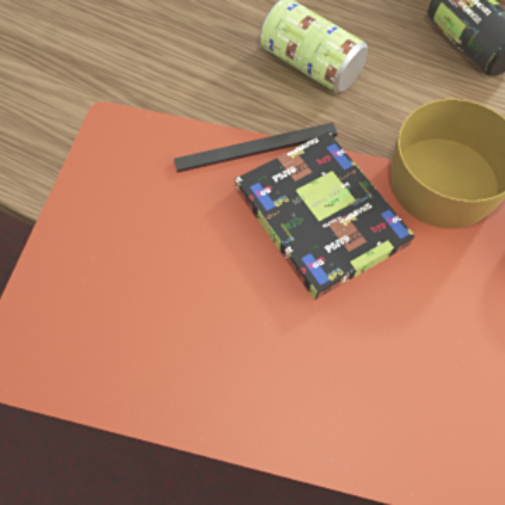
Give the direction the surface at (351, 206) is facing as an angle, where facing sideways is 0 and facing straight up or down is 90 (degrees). approximately 90 deg
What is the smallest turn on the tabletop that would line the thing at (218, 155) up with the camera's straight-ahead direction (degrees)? approximately 73 deg
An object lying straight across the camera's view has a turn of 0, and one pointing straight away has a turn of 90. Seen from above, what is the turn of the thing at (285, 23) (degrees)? approximately 40 deg
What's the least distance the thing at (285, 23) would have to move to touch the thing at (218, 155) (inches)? approximately 1.6 inches
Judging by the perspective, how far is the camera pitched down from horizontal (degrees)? approximately 63 deg
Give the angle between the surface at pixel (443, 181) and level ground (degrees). approximately 0 deg
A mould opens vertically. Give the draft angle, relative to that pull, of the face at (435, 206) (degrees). approximately 3 deg
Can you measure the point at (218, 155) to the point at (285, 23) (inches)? approximately 7.1 inches
